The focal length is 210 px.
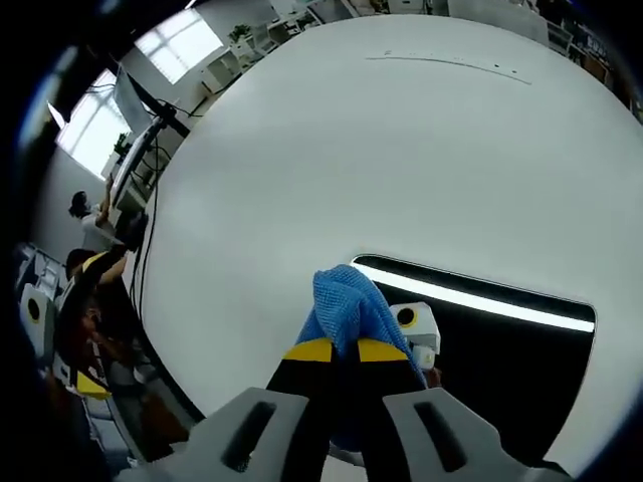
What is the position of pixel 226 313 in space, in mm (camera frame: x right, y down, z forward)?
(-100, 66, 174)

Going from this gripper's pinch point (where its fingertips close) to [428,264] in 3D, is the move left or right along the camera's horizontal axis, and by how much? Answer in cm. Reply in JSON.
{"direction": "right", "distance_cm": 5.5}

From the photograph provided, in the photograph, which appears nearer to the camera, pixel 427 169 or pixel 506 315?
pixel 506 315

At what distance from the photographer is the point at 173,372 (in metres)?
0.18

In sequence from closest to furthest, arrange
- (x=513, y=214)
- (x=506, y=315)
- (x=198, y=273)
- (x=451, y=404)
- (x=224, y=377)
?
(x=451, y=404)
(x=506, y=315)
(x=513, y=214)
(x=224, y=377)
(x=198, y=273)

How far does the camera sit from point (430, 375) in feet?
0.33

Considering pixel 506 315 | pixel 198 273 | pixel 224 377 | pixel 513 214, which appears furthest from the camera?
pixel 198 273

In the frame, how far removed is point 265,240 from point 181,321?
15.2 cm

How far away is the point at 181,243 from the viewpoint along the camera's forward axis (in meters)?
0.24

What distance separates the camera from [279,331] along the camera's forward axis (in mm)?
153

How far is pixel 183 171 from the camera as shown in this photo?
14.02 inches

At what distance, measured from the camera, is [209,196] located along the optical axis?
249 mm

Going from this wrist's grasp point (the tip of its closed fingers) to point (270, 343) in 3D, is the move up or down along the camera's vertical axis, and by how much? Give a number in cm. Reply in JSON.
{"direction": "down", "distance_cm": 2.5}

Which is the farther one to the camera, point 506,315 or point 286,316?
point 286,316

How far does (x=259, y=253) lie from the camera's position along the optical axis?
0.601 feet

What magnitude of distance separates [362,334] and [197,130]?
710mm

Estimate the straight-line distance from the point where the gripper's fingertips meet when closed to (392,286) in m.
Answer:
0.04

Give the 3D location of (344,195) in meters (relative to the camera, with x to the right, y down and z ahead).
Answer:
(0.010, -0.041, 0.176)

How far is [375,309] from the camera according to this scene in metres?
0.10

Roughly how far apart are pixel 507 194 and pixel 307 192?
181 mm

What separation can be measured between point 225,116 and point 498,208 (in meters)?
0.53

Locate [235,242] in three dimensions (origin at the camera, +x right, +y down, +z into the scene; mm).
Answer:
(-97, -2, 197)

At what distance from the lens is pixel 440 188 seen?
0.498 ft

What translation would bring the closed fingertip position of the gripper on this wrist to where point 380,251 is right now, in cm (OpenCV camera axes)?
(2.3, -5.0, 2.2)

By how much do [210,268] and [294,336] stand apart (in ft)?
0.40

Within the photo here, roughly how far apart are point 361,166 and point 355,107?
99 mm
